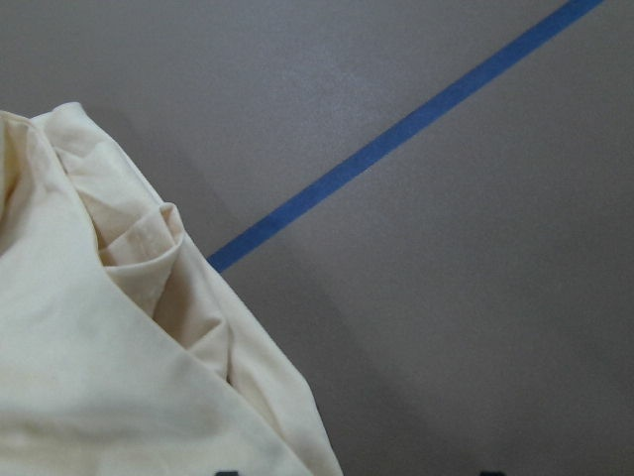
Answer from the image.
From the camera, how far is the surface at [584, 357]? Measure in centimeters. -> 16.2cm
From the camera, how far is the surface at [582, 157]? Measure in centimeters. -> 18.5cm
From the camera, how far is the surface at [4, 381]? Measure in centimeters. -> 18.5cm
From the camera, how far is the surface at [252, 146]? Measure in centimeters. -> 22.3cm
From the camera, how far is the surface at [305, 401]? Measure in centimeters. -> 17.4cm
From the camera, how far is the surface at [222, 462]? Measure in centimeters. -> 16.6cm
